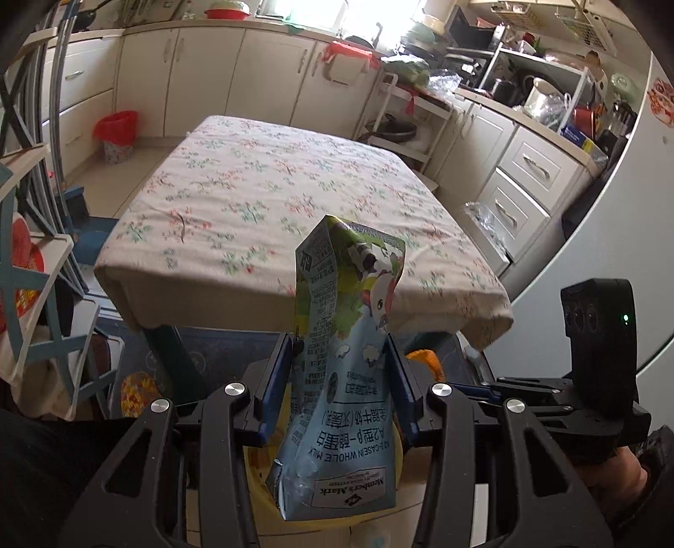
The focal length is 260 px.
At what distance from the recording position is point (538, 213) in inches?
25.59

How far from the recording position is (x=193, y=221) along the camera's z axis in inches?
8.88

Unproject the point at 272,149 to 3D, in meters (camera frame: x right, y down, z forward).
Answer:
(-0.112, -0.223, 0.416)

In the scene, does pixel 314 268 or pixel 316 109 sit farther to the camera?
pixel 316 109

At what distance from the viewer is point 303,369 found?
94 millimetres

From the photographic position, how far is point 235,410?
0.064 metres

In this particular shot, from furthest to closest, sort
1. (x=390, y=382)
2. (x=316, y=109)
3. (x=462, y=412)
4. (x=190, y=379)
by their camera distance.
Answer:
1. (x=316, y=109)
2. (x=190, y=379)
3. (x=390, y=382)
4. (x=462, y=412)

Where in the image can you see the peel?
(428, 363)

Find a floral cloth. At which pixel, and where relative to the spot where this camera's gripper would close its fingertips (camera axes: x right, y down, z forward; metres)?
[287,202], offset (-0.058, -0.121, 0.171)

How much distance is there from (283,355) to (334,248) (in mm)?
46

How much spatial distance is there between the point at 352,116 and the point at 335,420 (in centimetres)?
146.0

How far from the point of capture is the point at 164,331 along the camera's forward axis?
0.258 m

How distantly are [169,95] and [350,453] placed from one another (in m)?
1.585

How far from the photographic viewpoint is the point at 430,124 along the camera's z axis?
117.5 cm

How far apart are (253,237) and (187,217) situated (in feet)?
0.248

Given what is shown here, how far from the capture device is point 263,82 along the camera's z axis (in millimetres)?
1015

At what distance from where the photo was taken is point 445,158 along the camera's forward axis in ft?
3.677

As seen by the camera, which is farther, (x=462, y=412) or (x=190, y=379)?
(x=190, y=379)

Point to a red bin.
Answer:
[116,131]

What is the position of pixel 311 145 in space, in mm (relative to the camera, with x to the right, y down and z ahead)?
(-49, -267, 490)
